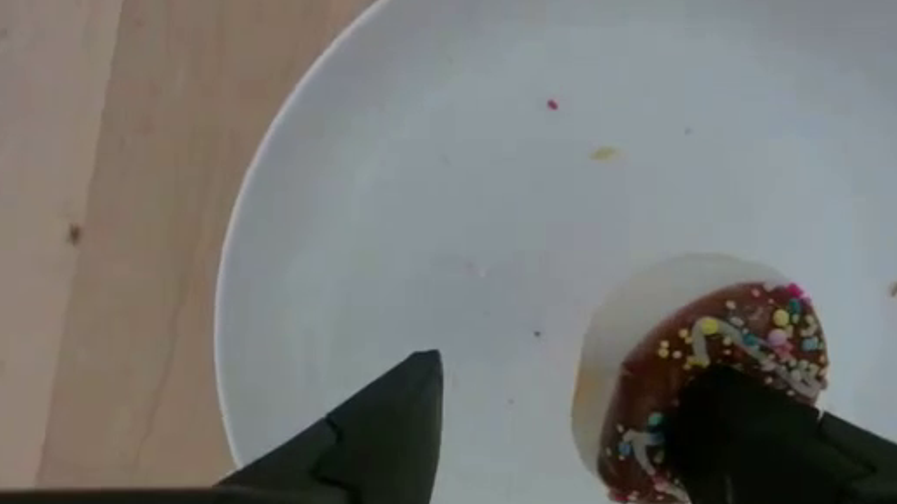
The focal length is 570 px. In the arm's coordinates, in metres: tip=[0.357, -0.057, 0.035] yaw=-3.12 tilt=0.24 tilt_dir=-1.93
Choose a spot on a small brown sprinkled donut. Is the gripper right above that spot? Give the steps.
Small brown sprinkled donut: pixel (673, 357)
Spot straight below the gripper: (522, 319)
Offset right in the image ≈ 0.018 m
Offset up in the image ≈ 0.006 m, ignoring height (the point only appears below the landing spot because of the viewpoint)
Image right, in the arm's axes = (cos(yaw), sin(yaw)) = (cos(-3.12), sin(-3.12)) = (-1.000, -0.022)
Image up, in the arm's axes = (-sin(yaw), cos(yaw)) = (0.022, -1.000)
Move = offset right · image right + offset up · image up = 0.018 · (-1.000, -0.022) + 0.006 · (0.022, -1.000) = (-0.018, -0.006) m
Goal = tip + move = (0.357, -0.057) + (-0.018, -0.006) = (0.339, -0.063) m
Distance to move = √((-0.018)² + (-0.006)²) = 0.019 m
Lined up (within 0.02 m)? 0.019 < 0.02, so yes
